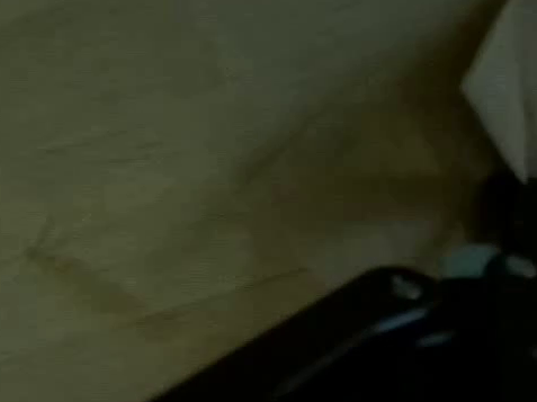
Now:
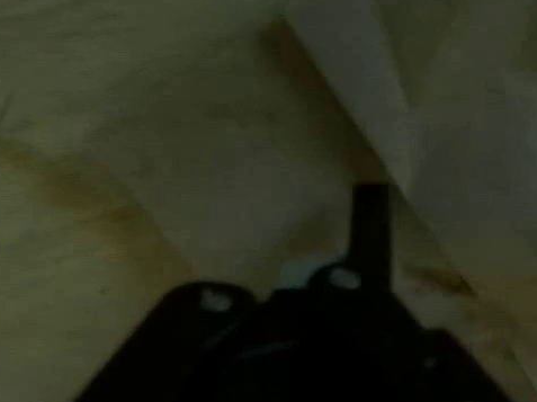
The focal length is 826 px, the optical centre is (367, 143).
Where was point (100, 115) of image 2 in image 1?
[138, 230]
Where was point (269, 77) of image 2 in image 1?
[298, 192]
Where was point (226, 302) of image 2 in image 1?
on the gripper
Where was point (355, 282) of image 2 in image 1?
on the gripper
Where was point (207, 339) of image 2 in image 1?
on the gripper
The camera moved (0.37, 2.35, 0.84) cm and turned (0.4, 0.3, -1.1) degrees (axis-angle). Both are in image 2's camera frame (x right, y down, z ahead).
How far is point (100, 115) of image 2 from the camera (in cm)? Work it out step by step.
In image 1: (138, 230)
Lens distortion: small
Without the rotation = (138, 230) rotated by (-0.4, -0.3, 1.1) degrees = (131, 232)
Disparity in y = 232 - 115 = 117 px
Pixels from centre = 232 - 143 = 89 px
Depth = (focal length * move down - pixels from centre * move ahead) / disparity = (826 * 2.35 - 89 * 0.84) / 117 = (1941.1 - 74.76) / 117 = 1866.34 / 117 = 16.0 cm
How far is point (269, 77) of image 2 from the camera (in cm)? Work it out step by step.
In image 1: (298, 192)
Lens distortion: small
Without the rotation = (298, 192) rotated by (-0.4, -0.3, 1.1) degrees = (293, 196)
Disparity in y = 196 - 77 = 119 px
Pixels from centre = 196 - 143 = 53 px
Depth = (focal length * move down - pixels from centre * move ahead) / disparity = (826 * 2.35 - 53 * 0.84) / 119 = (1941.1 - 44.52) / 119 = 1896.58 / 119 = 15.9 cm
